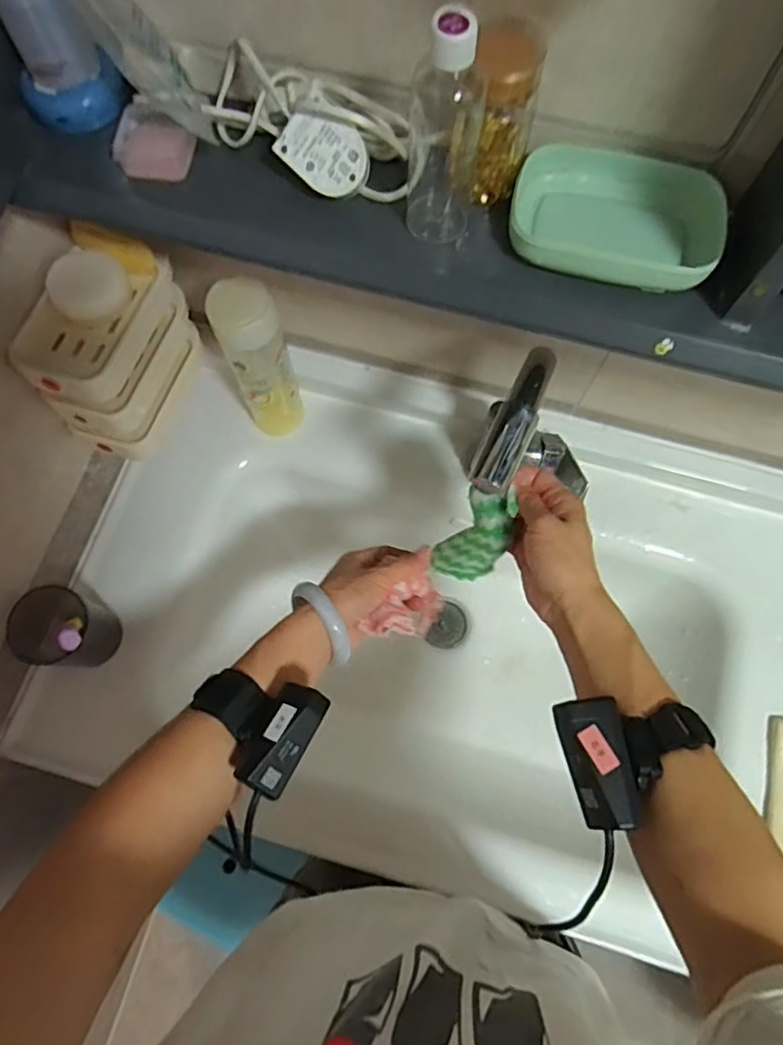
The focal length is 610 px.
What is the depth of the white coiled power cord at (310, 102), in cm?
38.3
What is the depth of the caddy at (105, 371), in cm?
54.9
